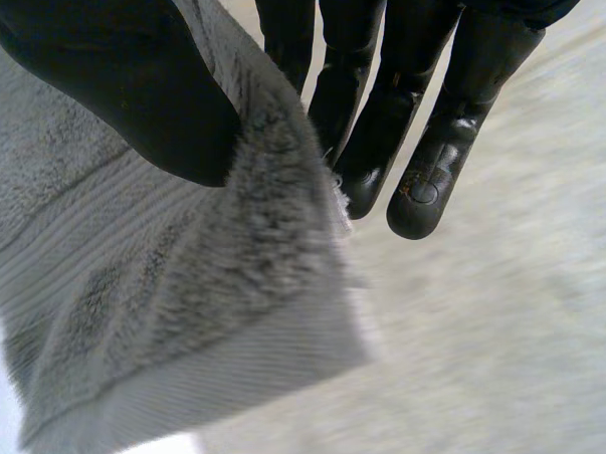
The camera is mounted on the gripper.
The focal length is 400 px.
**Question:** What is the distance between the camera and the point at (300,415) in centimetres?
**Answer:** 55.6 centimeters

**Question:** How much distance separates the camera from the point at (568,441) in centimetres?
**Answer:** 50.3 centimeters

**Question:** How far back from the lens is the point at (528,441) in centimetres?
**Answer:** 50.9 centimeters

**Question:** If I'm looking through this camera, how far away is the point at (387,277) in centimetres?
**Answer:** 58.6 centimeters

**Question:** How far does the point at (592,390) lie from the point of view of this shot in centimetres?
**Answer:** 51.3 centimeters

